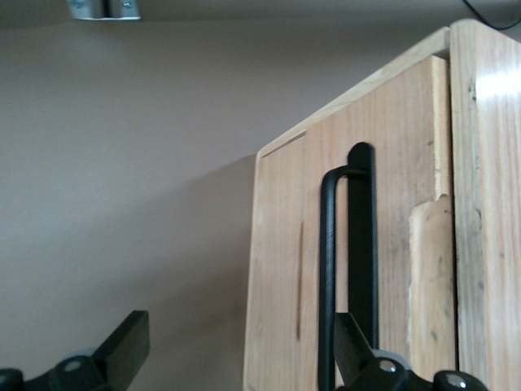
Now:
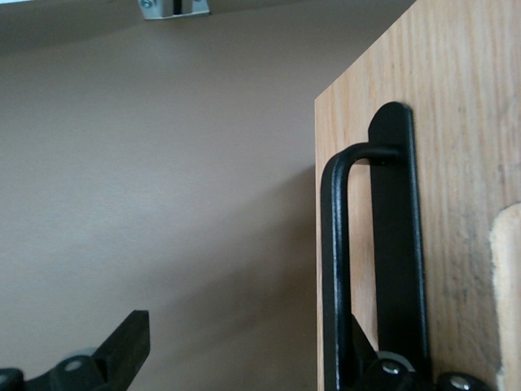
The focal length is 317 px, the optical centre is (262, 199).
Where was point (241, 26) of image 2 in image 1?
[168, 35]
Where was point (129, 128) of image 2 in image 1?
[52, 117]
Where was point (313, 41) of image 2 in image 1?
[234, 54]
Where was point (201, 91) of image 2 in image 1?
[126, 90]
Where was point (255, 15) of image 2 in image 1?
[182, 27]
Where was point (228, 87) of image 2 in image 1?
[152, 88]
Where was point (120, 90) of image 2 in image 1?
[45, 81]
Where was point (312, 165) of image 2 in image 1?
[226, 164]
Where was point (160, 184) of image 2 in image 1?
[80, 171]
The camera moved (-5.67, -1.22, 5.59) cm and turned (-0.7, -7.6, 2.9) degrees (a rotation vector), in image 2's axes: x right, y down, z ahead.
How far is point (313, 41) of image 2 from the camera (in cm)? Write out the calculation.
Match in image 1: (234, 54)
Lens distortion: small
Without the rotation = (234, 54) rotated by (0.7, 7.6, -2.9) degrees = (269, 50)
Shift in x = 269 - 313 = -44 px
Pixels from centre = 269 - 262 = 7 px
Depth = (focal length · move right - pixels from centre · move ahead) / shift = (317 · (-5.67) - 7 · 5.59) / (-44) = (-1797.39 - 39.13) / (-44) = -1836.52 / (-44) = 41.7 cm
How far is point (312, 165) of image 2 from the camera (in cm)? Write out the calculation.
Match in image 1: (226, 164)
Lens distortion: small
Without the rotation = (226, 164) rotated by (0.7, 7.6, -2.9) degrees = (266, 161)
Shift in x = 266 - 312 = -46 px
Pixels from centre = 266 - 262 = 4 px
Depth = (focal length · move right - pixels from centre · move ahead) / shift = (317 · (-5.67) - 4 · 5.59) / (-46) = (-1797.39 - 22.36) / (-46) = -1819.75 / (-46) = 39.6 cm
